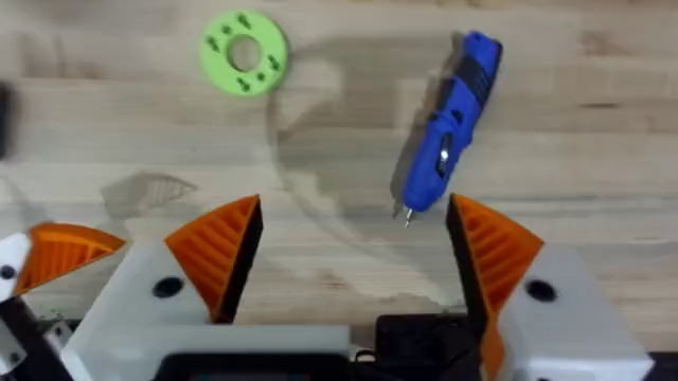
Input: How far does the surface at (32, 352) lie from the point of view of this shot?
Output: The range from the camera to the surface at (32, 352) is 299 millimetres.
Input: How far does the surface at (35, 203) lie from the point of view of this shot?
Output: The range from the camera to the surface at (35, 203) is 440 millimetres.
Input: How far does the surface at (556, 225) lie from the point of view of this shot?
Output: The range from the camera to the surface at (556, 225) is 493 millimetres.
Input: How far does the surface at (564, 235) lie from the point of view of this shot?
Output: The range from the camera to the surface at (564, 235) is 497 millimetres.
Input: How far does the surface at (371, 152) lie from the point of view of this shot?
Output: The range from the camera to the surface at (371, 152) is 454 millimetres.
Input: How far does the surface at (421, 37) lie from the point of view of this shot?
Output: The range from the camera to the surface at (421, 37) is 428 millimetres.
